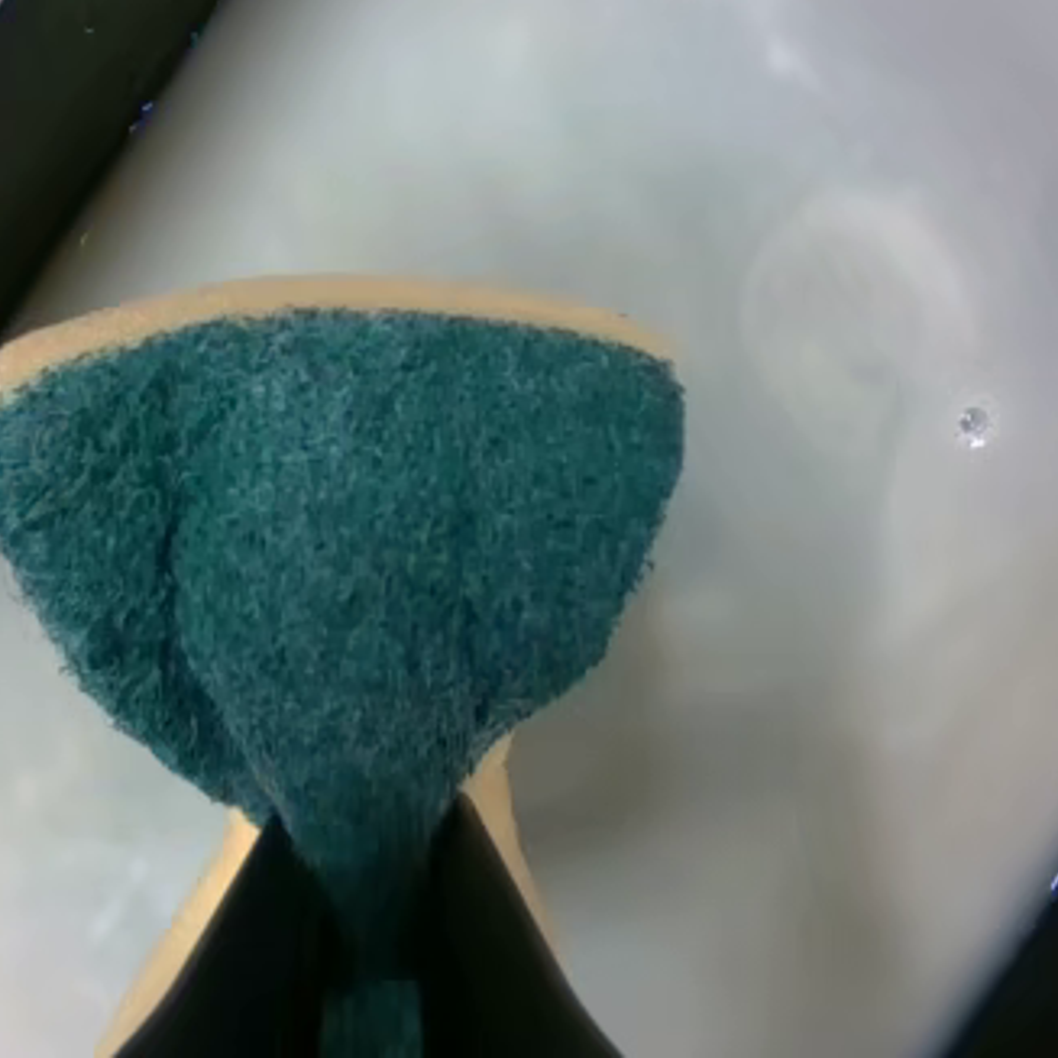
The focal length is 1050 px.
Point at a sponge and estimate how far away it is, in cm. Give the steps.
Position in the image: (318, 477)
Edges: (143, 744), (678, 385)
Size in pixels = sqrt((678 - 143)^2 + (744 - 385)^2) = 644 px
True size ≈ 4.9 cm
Depth = focal length * true size / size in pixels = 1050 * 4.9 / 644 = 8.0 cm
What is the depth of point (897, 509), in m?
0.151
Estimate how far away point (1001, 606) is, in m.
0.153
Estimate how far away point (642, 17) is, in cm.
14.6
